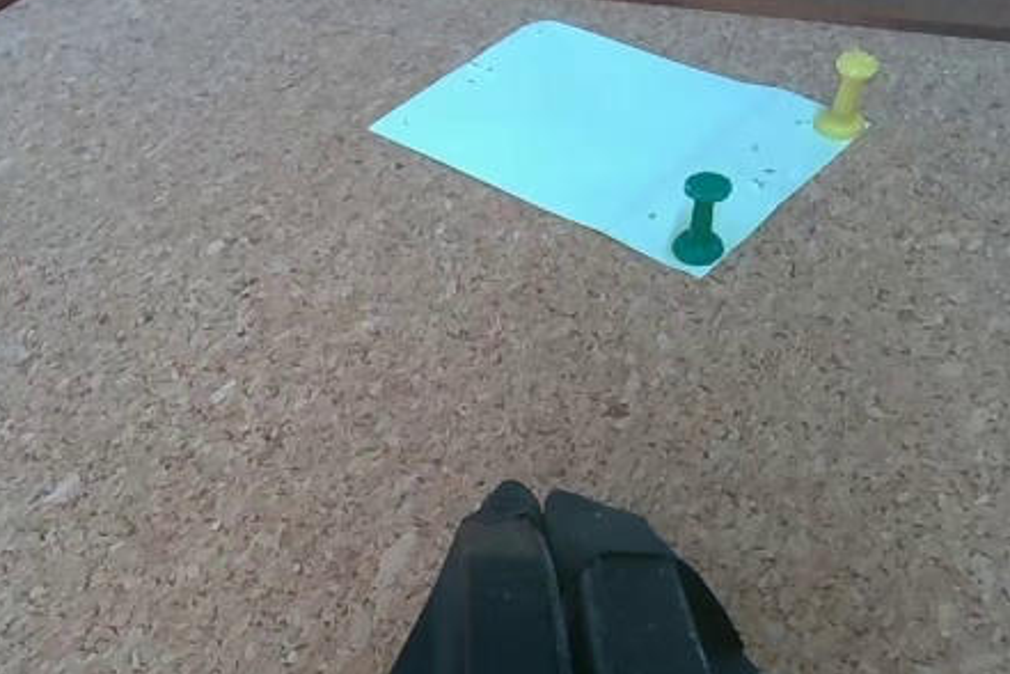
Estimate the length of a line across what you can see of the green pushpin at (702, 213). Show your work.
Real size ≈ 1.4 cm
Opposite edges: (695, 265), (708, 172)
Size in the image = √((708 − 695)² + (265 − 172)²) = 94 px
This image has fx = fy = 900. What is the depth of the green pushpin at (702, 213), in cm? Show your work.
Depth = focal length × real size / size in the image = 900 × 1.4 / 94 = 13.4 cm
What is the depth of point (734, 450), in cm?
11.0
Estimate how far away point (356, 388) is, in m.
0.125
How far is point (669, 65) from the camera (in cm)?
17.0
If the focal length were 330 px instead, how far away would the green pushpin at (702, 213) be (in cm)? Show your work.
Depth = focal length × real size / size in the image = 330 × 1.4 / 94 = 4.9 cm
